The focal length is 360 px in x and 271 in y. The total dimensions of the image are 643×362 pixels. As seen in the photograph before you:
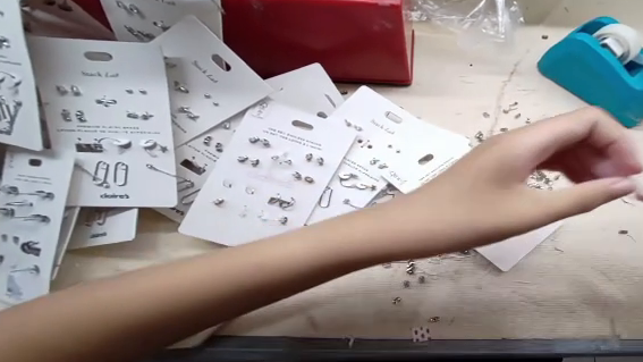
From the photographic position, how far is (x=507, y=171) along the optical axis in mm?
136

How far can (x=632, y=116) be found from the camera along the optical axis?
236 mm

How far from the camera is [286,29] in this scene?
0.929 ft

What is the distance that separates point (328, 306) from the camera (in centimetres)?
26.3

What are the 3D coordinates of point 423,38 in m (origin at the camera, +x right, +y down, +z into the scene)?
(0.091, -0.171, 0.324)

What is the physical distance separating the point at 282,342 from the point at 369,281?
0.08 metres

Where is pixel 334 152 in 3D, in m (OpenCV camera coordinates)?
(0.011, -0.027, 0.268)

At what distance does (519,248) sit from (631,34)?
0.765 feet

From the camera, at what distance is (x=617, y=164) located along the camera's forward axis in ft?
0.43

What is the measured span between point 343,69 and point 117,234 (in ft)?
0.74

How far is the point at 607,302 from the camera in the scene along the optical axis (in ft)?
0.68

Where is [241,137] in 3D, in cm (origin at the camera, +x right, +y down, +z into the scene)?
(-4.8, -3.8, 27.8)

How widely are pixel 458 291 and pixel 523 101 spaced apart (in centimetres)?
22.1

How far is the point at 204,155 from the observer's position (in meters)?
0.29

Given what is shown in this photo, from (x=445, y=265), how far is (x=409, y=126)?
14.2cm

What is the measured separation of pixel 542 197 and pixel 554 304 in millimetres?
161

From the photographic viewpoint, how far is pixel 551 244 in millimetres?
233

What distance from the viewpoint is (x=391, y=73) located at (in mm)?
305
